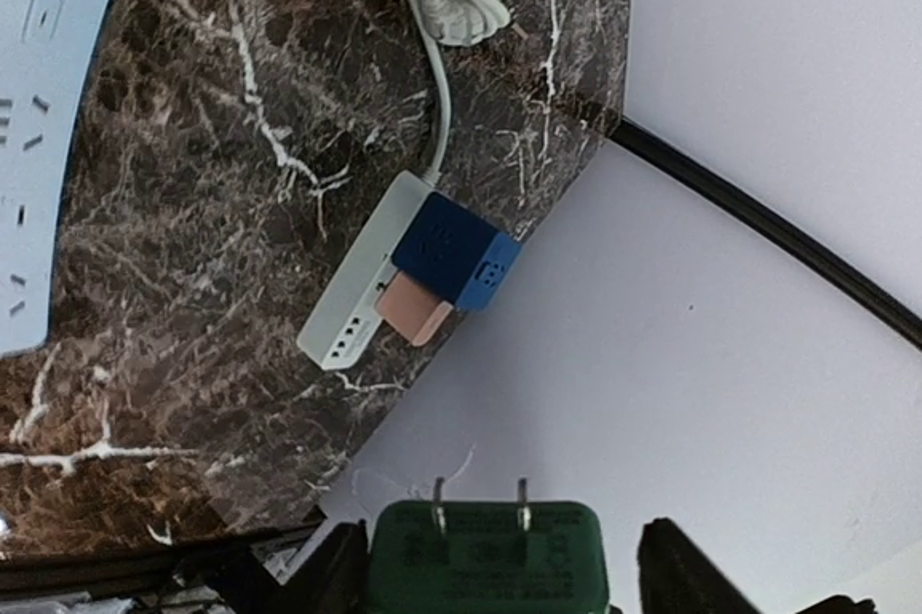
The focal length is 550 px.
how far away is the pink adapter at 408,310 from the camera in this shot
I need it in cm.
39.6 cm
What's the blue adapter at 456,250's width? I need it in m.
0.077 m
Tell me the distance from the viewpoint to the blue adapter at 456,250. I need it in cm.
36.4 cm
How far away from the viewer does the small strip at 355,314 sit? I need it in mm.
390 mm
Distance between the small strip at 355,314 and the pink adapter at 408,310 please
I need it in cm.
3.9 cm
